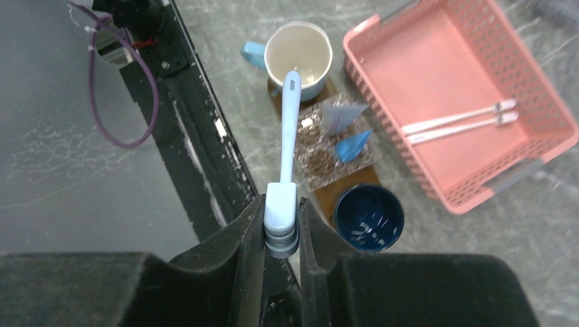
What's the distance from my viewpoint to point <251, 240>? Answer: 0.086 metres.
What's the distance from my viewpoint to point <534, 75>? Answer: 0.408 metres.
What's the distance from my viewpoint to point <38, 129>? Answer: 0.509 metres.
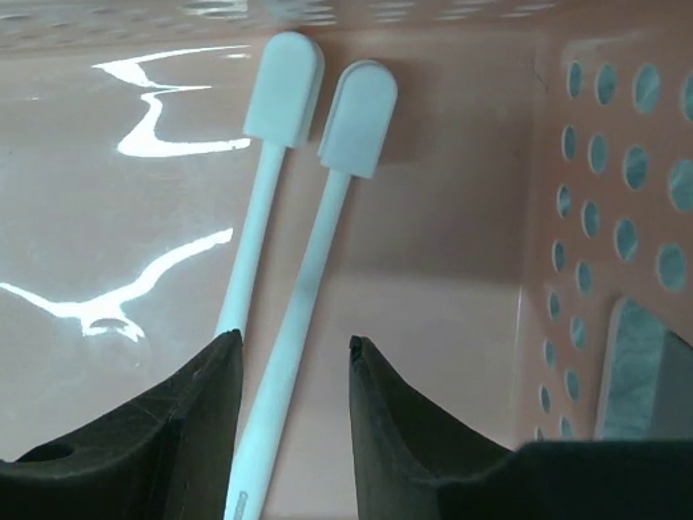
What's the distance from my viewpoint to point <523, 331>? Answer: 0.184 metres.
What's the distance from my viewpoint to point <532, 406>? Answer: 0.182 metres.
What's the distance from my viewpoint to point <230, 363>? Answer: 0.125 metres.
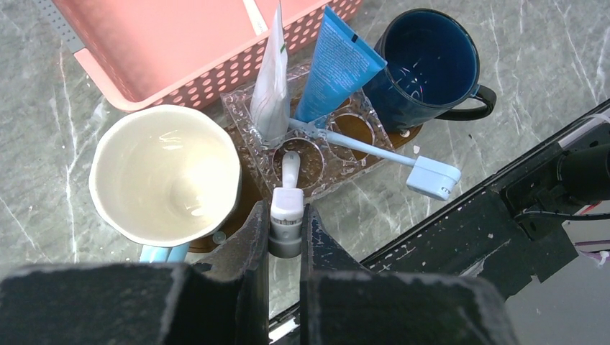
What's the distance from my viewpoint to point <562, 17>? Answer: 0.444 metres.
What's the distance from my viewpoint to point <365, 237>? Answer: 0.333 metres.
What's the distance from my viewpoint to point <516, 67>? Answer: 0.412 metres.
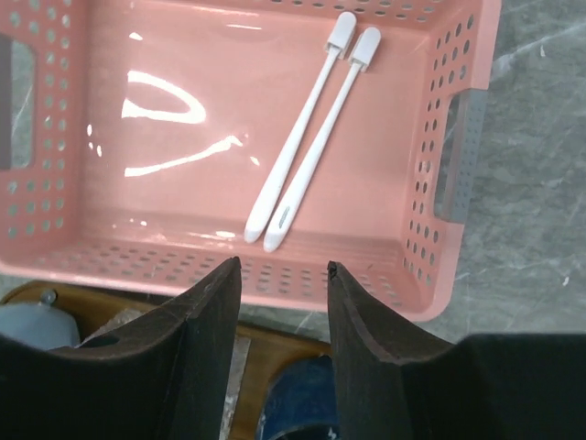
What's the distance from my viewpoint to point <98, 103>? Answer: 0.313 metres.
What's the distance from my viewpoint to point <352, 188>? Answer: 0.318 metres.
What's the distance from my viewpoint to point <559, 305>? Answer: 0.333 metres.
